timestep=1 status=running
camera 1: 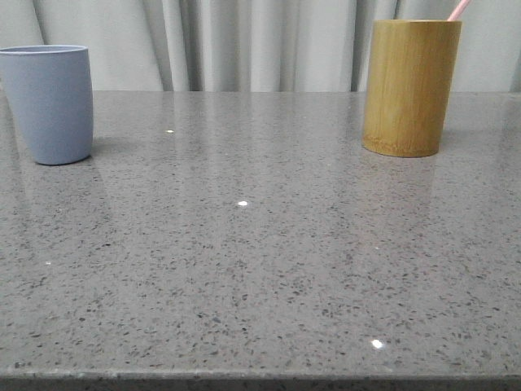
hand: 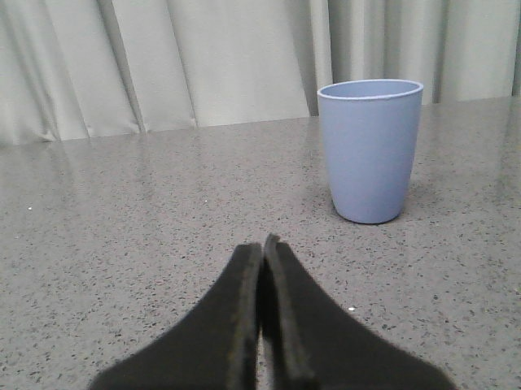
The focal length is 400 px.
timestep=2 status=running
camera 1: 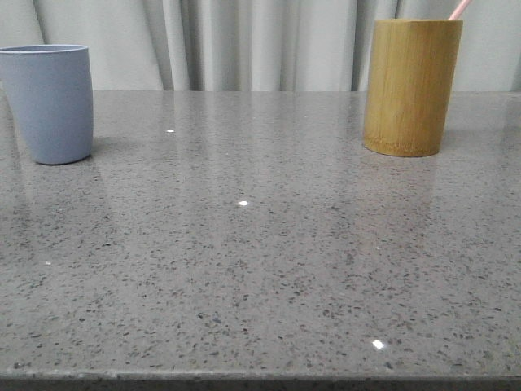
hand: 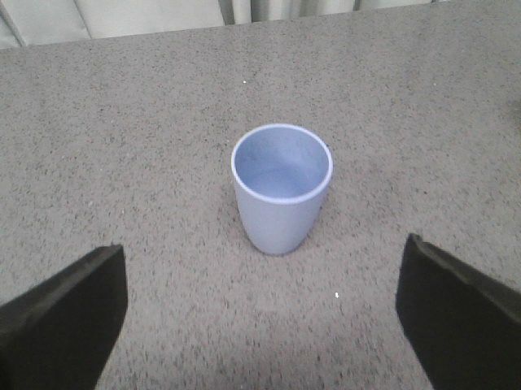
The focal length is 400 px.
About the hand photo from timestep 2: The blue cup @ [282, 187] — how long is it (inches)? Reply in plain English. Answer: It measures roughly 4 inches.
